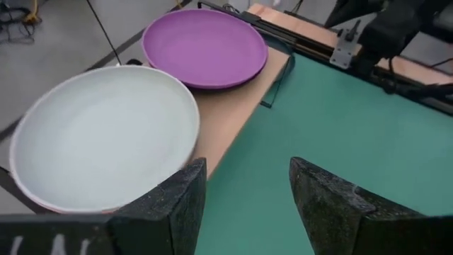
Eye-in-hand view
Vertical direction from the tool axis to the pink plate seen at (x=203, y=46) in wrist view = up
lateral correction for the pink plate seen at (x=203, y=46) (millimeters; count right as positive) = -52
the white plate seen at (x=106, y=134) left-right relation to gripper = left
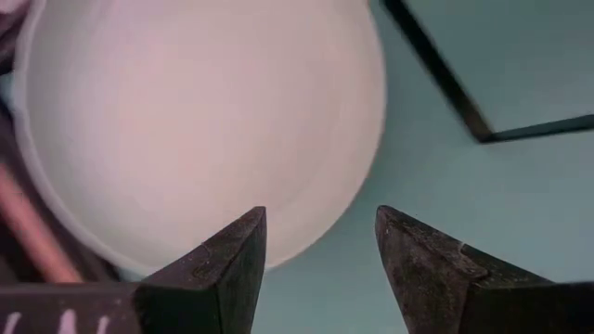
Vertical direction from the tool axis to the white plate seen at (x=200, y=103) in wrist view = up
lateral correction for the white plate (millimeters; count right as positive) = -68
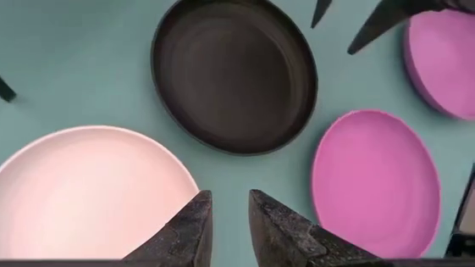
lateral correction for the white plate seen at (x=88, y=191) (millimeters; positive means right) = -119
